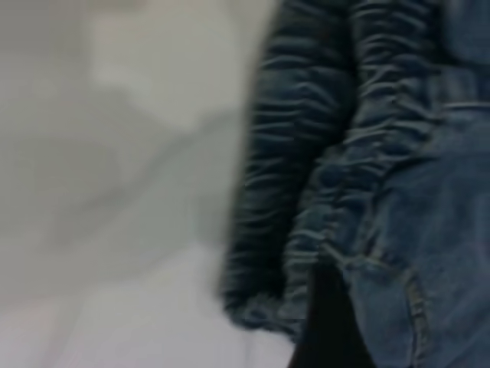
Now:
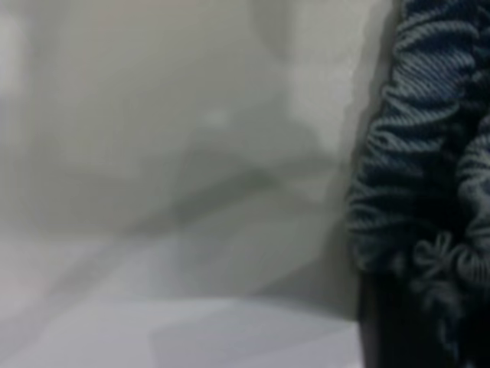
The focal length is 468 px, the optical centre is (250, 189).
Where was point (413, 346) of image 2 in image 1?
on the gripper
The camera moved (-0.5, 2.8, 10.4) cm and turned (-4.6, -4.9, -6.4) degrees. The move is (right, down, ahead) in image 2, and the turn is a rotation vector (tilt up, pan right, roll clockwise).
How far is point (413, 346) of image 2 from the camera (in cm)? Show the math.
Same point in image 1: it moves with the camera, so can't triangulate
Estimated depth ≈ 8.8 cm
